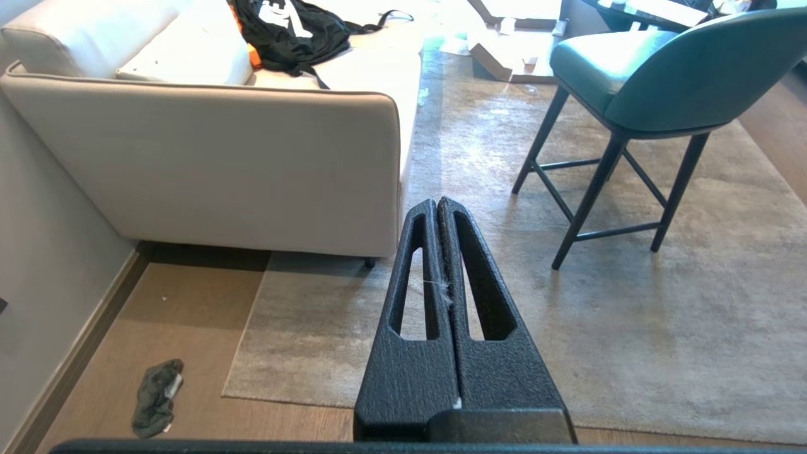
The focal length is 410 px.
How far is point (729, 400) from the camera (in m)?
1.104
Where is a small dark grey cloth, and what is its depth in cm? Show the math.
Location: (157, 396)
Edge pixels: (137, 393), (173, 402)
Span in pixels = sqrt((173 - 137)**2 + (402 - 393)**2) = 37 px
Real span ~ 9.8 cm
Depth = focal length * real span / span in pixels = 410 * 9.8 / 37 = 108.6 cm
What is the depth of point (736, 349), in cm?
119.9
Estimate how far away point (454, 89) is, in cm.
203.2
